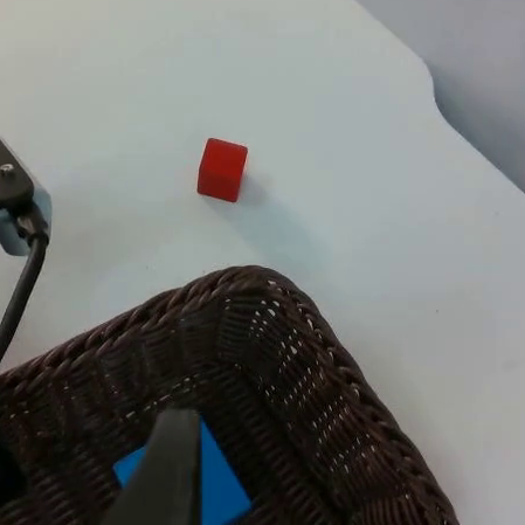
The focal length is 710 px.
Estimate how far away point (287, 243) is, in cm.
48.4
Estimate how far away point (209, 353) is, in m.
0.43
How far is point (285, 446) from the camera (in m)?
0.41
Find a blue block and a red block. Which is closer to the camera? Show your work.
Blue block: pixel (212, 478), depth ≈ 34.2 cm
Red block: pixel (221, 170), depth ≈ 47.1 cm
Comparison: 34.2 < 47.1
Closer: blue block
